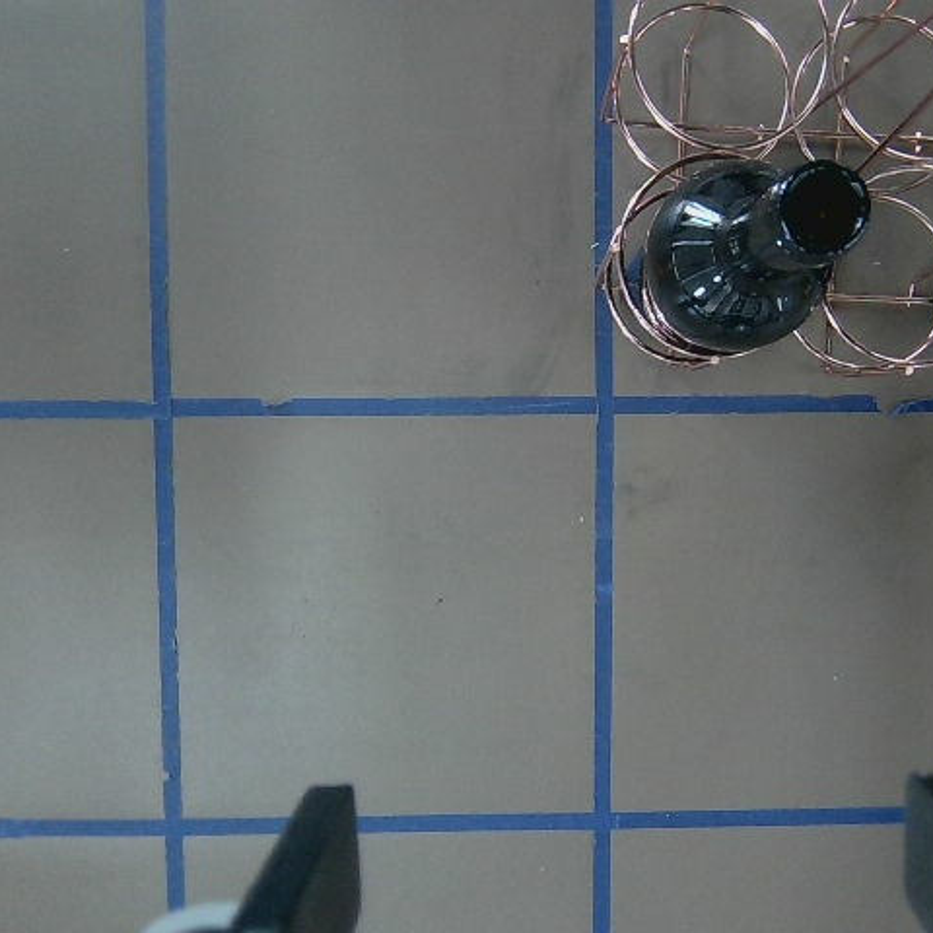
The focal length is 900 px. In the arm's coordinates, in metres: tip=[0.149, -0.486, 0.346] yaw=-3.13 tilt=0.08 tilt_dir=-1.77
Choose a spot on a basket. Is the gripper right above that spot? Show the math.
Basket: pixel (863, 117)
Where the gripper would land: (572, 561)
Gap right in the image ≈ 0.165 m
Gap up in the image ≈ 0.245 m
Image right, in the arm's axes = (cos(yaw), sin(yaw)) = (cos(-3.13), sin(-3.13)) = (-1.000, -0.012)
Image up, in the arm's axes = (-sin(yaw), cos(yaw)) = (0.012, -1.000)
Move = gap right × image right + gap up × image up = 0.165 × (-1.000, -0.012) + 0.245 × (0.012, -1.000) = (-0.162, -0.247) m
Goal = tip + move = (0.149, -0.486) + (-0.162, -0.247) = (-0.013, -0.733) m
Distance to move = √((-0.162)² + (-0.247)²) = 0.295 m
Lined up (within 0.02 m)? 0.295 ≥ 0.02, so no
